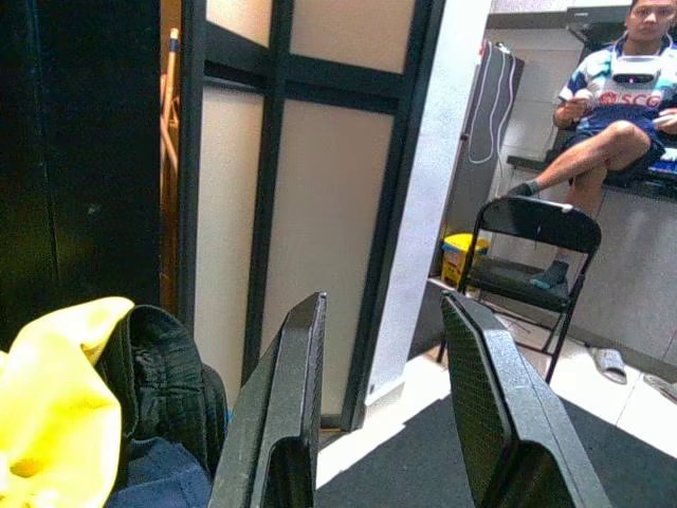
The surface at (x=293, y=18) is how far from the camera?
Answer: 32.6 in
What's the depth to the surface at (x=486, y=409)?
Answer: 3.0 in
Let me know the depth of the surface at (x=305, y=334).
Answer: 3.4 in
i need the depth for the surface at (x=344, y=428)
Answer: 48.0 in
